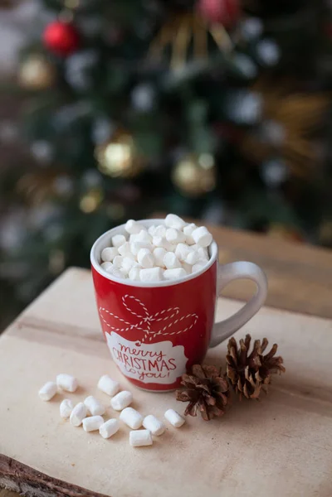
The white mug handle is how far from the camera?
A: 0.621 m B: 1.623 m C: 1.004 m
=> A: 0.621 m
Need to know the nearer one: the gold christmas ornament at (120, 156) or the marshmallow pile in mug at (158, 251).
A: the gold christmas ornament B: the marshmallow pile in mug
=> B: the marshmallow pile in mug
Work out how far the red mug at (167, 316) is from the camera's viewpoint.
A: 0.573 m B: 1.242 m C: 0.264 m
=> A: 0.573 m
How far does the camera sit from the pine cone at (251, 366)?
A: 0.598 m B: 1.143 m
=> A: 0.598 m
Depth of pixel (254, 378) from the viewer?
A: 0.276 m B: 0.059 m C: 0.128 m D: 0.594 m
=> D: 0.594 m
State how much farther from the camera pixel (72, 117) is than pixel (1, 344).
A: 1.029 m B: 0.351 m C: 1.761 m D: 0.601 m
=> B: 0.351 m
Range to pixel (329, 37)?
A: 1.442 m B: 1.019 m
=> B: 1.019 m
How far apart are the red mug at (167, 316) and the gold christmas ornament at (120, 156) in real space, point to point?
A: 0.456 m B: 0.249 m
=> A: 0.456 m
